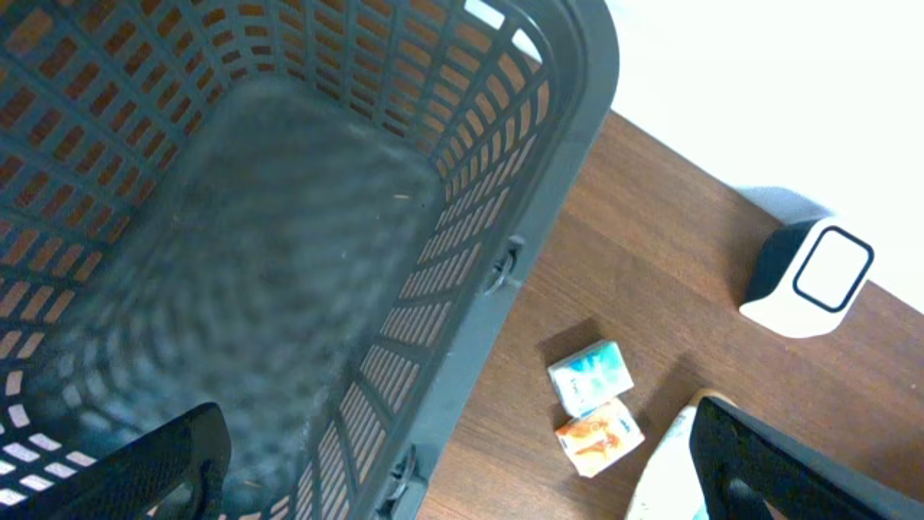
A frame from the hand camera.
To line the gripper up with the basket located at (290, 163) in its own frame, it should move 16.4cm to the left and 4.0cm down.
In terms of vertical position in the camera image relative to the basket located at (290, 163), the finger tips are further down.
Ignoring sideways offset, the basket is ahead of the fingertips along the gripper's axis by 36.6cm.
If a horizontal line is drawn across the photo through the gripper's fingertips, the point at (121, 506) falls below it.
